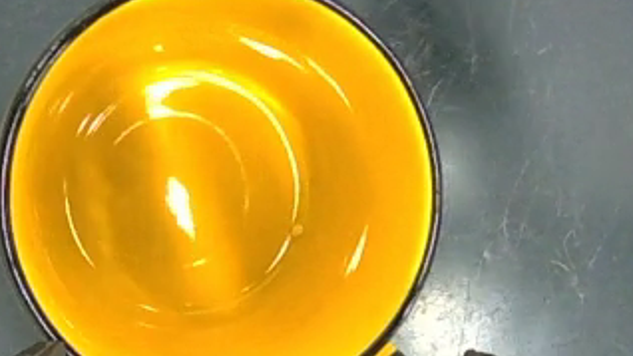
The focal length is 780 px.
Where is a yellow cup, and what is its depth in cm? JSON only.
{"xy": [219, 193], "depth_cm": 20.6}
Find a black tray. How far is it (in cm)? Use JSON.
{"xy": [592, 94], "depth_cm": 25.9}
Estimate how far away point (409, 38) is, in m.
0.243
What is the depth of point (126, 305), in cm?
20.4
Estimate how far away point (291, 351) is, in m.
0.179
